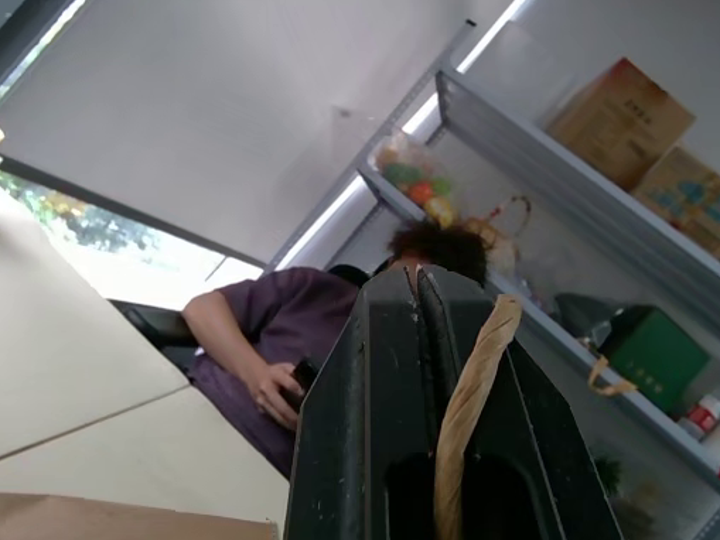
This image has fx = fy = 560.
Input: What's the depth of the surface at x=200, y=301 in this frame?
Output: Roughly 1108 mm.
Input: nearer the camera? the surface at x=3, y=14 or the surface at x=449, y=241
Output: The surface at x=3, y=14 is the nearer one.
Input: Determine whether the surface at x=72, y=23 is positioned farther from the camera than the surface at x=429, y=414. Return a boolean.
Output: true
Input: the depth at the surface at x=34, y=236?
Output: It's about 646 mm away.
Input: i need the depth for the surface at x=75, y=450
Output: Depth: 410 mm.
